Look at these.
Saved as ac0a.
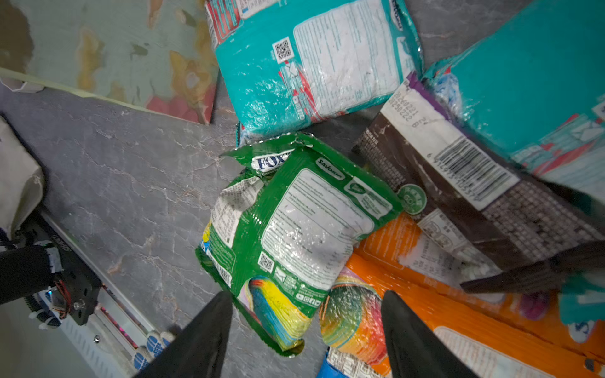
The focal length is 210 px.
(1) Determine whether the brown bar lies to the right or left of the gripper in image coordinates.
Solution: right
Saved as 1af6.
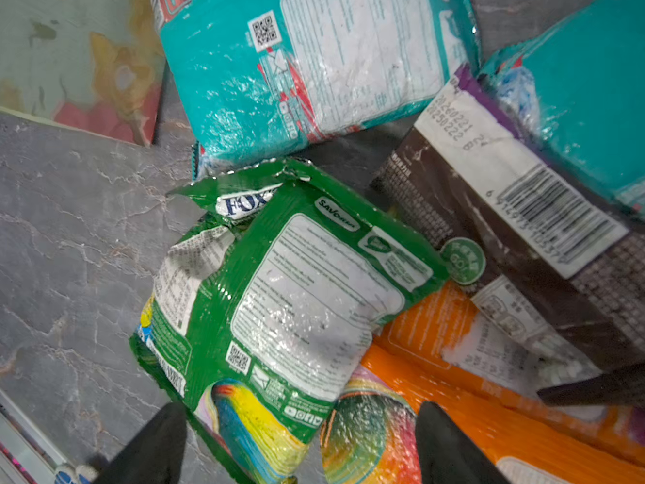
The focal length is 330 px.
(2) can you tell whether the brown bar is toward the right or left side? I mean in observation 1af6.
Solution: right
